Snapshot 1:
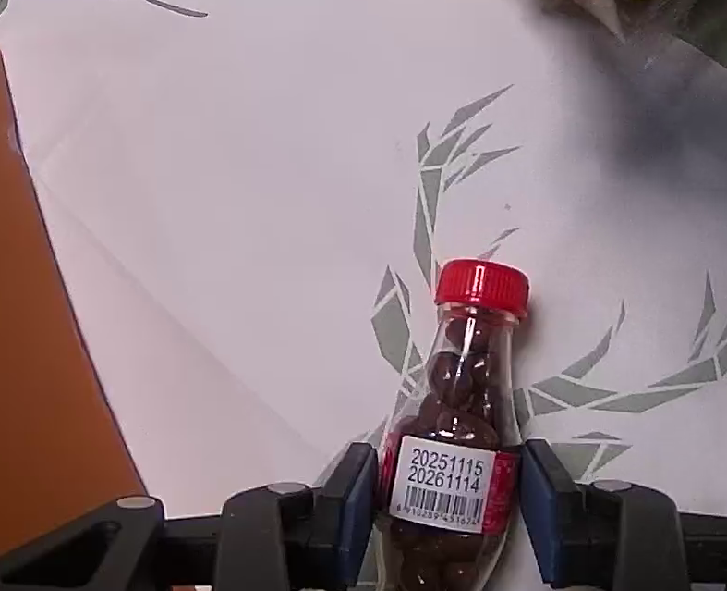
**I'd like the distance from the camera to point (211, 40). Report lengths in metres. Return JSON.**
{"answer_m": 0.224}

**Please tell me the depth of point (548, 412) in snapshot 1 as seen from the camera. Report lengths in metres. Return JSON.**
{"answer_m": 0.166}

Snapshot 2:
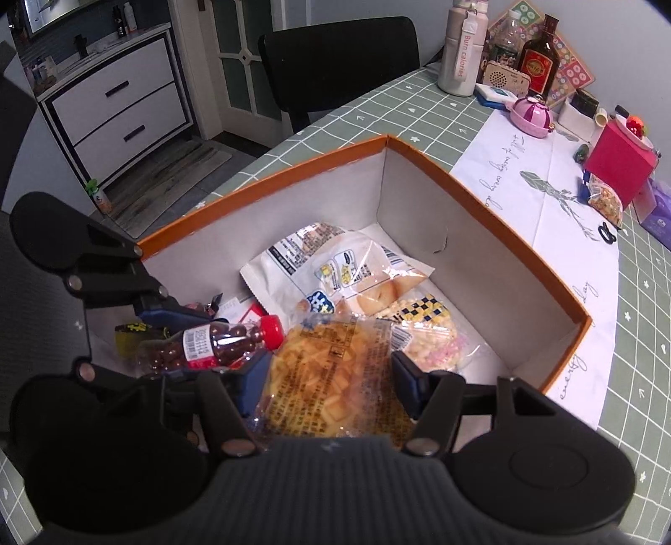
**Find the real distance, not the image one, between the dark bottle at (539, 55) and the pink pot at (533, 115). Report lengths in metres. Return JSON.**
{"answer_m": 0.243}

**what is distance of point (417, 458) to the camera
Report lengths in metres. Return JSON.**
{"answer_m": 0.054}

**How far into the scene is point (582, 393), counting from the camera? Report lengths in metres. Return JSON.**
{"answer_m": 0.230}

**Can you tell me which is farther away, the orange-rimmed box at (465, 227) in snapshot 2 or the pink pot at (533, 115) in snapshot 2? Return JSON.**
{"answer": "pink pot"}

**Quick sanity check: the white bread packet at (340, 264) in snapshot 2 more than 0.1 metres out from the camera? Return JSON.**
{"answer": true}

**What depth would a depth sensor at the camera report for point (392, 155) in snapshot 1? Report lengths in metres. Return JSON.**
{"answer_m": 0.194}

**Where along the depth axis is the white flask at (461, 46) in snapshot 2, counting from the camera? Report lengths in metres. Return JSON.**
{"answer_m": 0.431}

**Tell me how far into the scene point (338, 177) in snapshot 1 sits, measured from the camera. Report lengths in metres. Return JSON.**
{"answer_m": 0.197}

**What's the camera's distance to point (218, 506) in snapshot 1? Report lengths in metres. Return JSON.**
{"answer_m": 0.186}

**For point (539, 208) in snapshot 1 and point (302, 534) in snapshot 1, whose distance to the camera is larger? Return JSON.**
{"answer": "point (539, 208) in snapshot 1"}

